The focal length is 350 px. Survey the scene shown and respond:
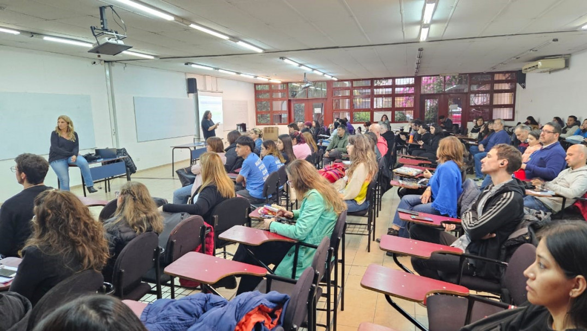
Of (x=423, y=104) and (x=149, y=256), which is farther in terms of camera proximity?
(x=423, y=104)

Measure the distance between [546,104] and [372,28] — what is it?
7.86m

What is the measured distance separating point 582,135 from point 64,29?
1021 cm

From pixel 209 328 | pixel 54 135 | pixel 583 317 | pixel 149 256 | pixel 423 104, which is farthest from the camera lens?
pixel 423 104

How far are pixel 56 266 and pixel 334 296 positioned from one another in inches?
69.3

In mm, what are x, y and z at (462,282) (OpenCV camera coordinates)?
(1118, 771, 2320)

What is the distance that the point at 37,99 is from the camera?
7.00 m

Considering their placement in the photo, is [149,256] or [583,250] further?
[149,256]

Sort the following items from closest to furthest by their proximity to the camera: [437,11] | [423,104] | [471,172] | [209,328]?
[209,328] → [437,11] → [471,172] → [423,104]

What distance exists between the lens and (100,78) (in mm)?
8484

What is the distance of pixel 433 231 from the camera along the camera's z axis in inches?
124

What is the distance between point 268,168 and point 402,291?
3.38 m

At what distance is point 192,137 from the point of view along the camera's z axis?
1216 centimetres

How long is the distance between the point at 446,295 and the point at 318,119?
14.1 m

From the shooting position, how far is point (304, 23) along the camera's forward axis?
5.47 metres

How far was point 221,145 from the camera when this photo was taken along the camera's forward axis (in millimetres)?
5363

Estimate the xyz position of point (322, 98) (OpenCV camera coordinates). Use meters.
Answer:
(1.30, -3.05, 15.89)

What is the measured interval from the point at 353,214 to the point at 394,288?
2286 mm

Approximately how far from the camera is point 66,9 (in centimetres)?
439

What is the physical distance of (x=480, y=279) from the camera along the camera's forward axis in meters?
2.29

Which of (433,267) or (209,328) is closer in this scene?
(209,328)

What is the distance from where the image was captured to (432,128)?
25.9 ft

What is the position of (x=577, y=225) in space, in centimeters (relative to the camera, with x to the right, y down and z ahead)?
(86, 18, 106)
